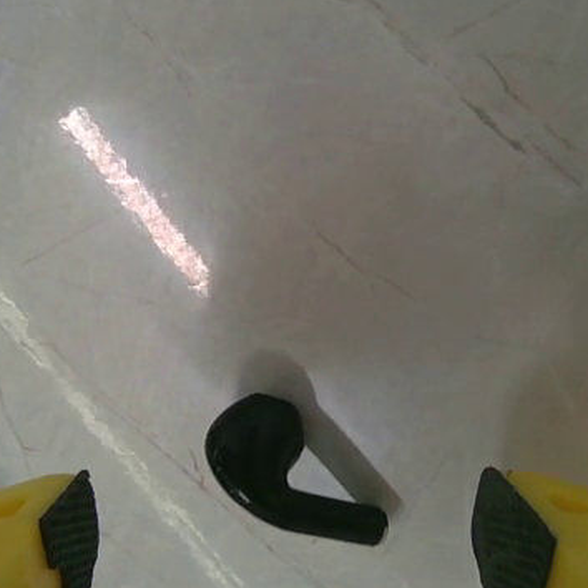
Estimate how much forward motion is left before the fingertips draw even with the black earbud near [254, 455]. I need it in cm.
roughly 1.0 cm

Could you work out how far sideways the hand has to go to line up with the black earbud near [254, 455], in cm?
0.4 cm to the left

